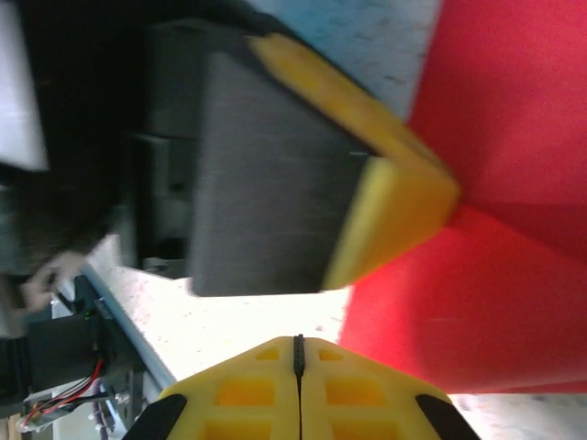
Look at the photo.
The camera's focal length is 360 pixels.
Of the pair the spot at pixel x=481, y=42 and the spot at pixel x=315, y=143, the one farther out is the spot at pixel x=481, y=42.
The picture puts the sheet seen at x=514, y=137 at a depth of 8.7 cm.
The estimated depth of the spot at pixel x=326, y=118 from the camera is 6.4 cm.
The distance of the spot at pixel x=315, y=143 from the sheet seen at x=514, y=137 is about 5.5 cm.
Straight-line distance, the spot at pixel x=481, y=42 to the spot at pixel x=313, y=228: 6.6 cm.
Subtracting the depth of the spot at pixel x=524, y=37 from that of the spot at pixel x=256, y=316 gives 8.9 cm.
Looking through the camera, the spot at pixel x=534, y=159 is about 8.4 cm away.
